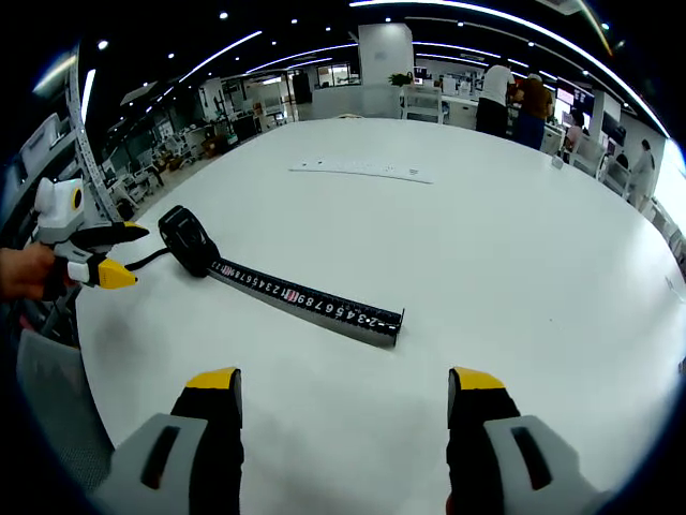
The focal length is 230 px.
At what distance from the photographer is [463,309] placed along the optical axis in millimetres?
193

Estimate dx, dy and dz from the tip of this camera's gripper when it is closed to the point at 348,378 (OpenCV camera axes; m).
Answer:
(-0.003, 0.027, 0.037)

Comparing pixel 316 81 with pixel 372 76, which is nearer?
pixel 372 76

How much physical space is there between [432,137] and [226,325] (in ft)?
2.327

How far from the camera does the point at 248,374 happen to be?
16.7 centimetres

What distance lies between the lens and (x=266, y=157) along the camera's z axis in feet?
1.862

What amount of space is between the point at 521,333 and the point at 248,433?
0.258m

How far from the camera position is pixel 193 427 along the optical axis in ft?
0.171

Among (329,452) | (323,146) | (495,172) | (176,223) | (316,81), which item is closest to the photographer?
(329,452)

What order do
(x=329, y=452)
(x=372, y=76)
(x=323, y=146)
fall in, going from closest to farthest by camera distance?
1. (x=329, y=452)
2. (x=323, y=146)
3. (x=372, y=76)

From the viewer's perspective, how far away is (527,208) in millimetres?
303

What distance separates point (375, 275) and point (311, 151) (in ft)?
1.485

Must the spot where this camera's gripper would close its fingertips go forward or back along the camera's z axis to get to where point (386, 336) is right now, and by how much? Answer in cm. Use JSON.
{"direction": "forward", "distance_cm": 4.6}

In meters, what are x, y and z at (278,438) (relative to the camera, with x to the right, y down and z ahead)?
(-0.052, 0.131, 0.129)

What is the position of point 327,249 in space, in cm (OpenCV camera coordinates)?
(-2.3, -1.8, 26.7)

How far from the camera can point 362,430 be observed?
0.434 ft

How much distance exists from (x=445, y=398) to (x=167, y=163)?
19.104 ft

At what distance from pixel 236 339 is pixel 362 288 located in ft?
0.443

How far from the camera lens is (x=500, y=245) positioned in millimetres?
247

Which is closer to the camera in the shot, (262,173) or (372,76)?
(262,173)

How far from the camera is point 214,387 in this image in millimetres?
80

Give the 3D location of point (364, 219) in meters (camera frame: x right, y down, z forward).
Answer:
(0.024, -0.061, 0.301)

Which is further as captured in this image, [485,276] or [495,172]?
[495,172]

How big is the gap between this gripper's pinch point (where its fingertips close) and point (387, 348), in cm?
6.0

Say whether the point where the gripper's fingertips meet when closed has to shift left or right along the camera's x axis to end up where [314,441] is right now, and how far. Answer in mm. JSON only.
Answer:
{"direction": "left", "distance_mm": 28}

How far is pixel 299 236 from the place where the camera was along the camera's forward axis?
0.288 m

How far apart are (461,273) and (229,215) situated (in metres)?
0.367
